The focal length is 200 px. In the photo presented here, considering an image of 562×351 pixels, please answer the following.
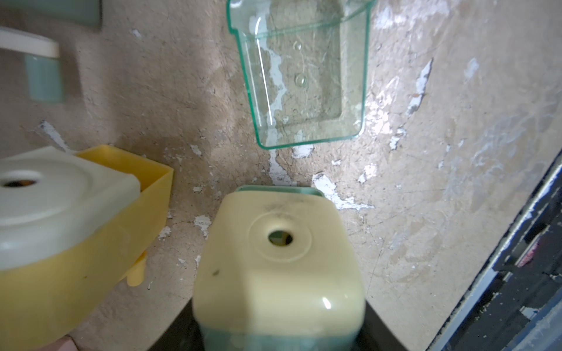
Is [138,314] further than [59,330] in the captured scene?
Yes

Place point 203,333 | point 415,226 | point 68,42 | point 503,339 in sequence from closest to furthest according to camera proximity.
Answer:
1. point 203,333
2. point 68,42
3. point 415,226
4. point 503,339

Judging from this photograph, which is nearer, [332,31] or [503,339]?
[332,31]

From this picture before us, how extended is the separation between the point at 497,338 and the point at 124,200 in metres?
0.315

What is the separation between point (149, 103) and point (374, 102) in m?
0.134

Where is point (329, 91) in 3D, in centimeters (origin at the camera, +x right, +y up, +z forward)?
(2.9, 4.3, 11.2)

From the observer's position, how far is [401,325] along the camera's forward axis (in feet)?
0.600

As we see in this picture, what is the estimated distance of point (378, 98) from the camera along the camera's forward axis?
0.112m

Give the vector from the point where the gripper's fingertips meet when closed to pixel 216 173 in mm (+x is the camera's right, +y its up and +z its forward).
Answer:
(-43, 49, 40)

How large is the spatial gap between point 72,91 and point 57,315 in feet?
0.376

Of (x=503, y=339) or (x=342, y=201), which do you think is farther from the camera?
(x=503, y=339)

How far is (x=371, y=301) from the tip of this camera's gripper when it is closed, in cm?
12.6

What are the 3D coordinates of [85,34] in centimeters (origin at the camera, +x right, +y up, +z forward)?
(-10.7, 7.1, 10.8)

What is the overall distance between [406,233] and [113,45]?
0.219m

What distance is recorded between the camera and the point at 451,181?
128 millimetres

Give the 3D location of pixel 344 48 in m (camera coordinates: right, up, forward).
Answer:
(0.035, 0.062, 0.104)

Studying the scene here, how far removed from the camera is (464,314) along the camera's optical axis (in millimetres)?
172

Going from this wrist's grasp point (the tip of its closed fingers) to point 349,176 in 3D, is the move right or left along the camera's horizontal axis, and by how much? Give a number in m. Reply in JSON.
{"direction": "right", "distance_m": 0.047}

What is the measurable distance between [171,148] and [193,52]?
0.189 ft

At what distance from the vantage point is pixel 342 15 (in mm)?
99

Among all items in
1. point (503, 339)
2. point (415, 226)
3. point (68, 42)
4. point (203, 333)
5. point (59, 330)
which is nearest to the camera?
point (203, 333)

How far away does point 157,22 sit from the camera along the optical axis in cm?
10.4

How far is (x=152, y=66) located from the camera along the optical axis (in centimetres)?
11.2

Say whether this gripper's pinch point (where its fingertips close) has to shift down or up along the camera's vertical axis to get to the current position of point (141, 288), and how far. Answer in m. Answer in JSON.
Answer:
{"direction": "down", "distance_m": 0.051}

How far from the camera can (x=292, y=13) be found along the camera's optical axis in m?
0.100

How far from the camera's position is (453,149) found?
121 millimetres

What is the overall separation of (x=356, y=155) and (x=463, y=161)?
0.217 ft
